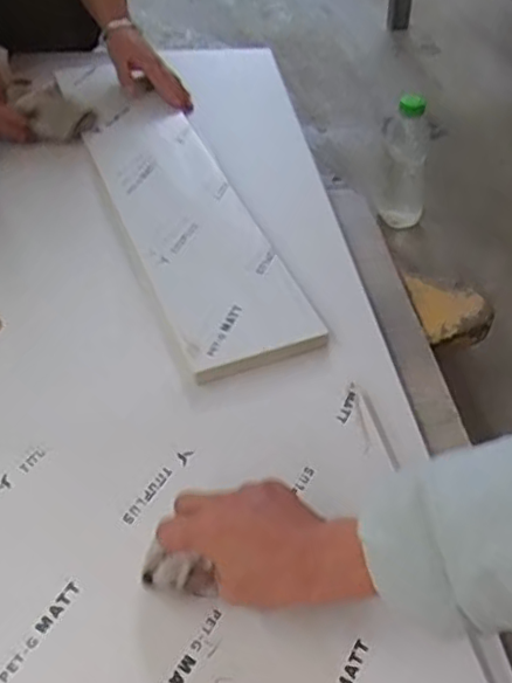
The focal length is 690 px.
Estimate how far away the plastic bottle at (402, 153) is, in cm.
110.2
